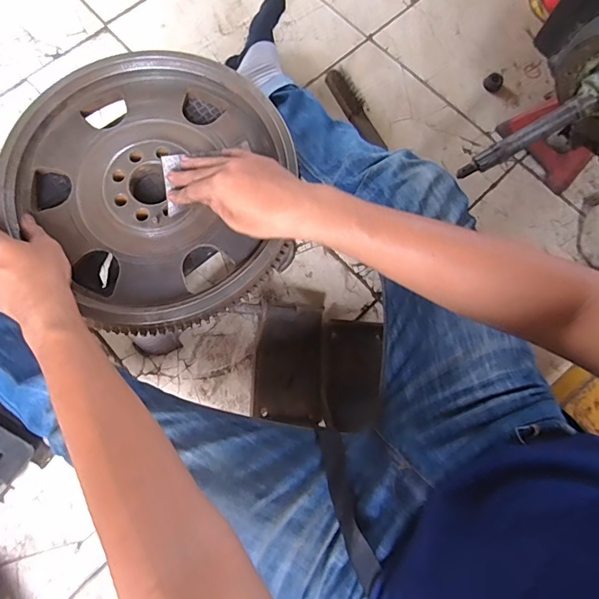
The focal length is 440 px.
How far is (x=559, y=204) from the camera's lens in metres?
0.87

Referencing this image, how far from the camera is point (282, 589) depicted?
44.7cm

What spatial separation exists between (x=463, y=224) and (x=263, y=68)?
1.532 feet

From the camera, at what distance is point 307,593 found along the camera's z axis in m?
0.45

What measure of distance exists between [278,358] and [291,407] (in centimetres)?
8.0

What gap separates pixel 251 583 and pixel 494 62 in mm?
1036

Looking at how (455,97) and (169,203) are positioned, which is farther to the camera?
(455,97)

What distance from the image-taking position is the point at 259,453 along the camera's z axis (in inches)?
20.22

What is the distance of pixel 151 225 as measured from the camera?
44.6cm

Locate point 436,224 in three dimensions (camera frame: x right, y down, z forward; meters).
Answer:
(0.109, -0.064, 0.365)

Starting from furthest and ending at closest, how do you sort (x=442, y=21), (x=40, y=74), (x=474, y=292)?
(x=442, y=21), (x=40, y=74), (x=474, y=292)

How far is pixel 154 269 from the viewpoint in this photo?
17.35 inches

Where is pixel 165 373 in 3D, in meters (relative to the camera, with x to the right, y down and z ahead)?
(-0.227, 0.118, 0.729)

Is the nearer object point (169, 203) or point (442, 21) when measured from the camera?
point (169, 203)

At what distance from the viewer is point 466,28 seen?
94.5cm

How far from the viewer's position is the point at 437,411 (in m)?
0.50

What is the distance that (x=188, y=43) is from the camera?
864 mm

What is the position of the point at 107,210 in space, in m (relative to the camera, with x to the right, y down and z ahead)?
(-0.208, -0.098, 0.447)

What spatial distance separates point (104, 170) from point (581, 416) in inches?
25.78

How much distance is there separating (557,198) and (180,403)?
0.79 m

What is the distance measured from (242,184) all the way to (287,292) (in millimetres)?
406

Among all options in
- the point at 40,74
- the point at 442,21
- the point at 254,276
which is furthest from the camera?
the point at 442,21

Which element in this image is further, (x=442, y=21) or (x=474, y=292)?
(x=442, y=21)
